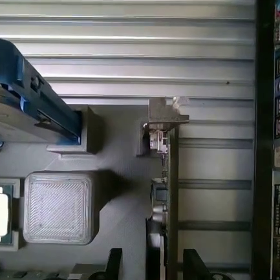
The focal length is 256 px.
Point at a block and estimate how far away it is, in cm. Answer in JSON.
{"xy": [59, 206], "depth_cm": 9.9}
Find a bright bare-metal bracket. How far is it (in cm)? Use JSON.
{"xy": [163, 118], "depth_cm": 11.9}
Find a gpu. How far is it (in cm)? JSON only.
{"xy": [163, 193], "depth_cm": 16.7}
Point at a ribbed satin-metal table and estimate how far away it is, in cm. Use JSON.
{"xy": [120, 38], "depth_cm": 25.4}
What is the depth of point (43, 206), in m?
0.099
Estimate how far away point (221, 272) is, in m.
0.240
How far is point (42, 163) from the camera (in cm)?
24.2
